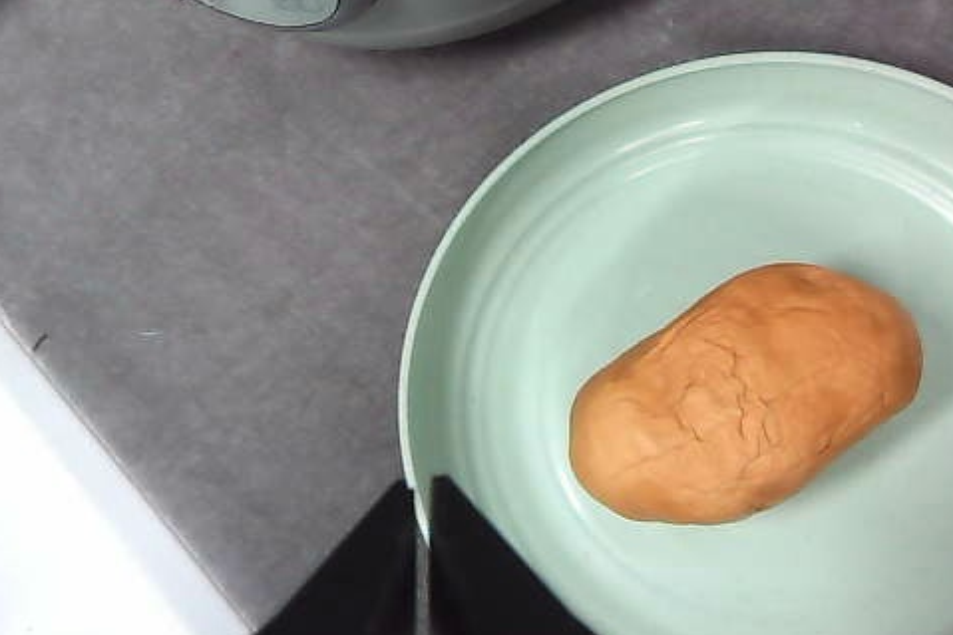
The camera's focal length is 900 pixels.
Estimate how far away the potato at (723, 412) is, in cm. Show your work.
Real size ≈ 8.7 cm
Opposite edges: (600, 500), (889, 295)
Size in the image = √((889 - 600)² + (500 - 295)²) = 354 px
Depth = focal length · real size / size in the image = 900 · 8.7 / 354 = 22.1 cm
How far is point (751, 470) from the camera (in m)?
0.22
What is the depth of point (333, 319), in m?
0.32
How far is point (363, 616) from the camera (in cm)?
8.7
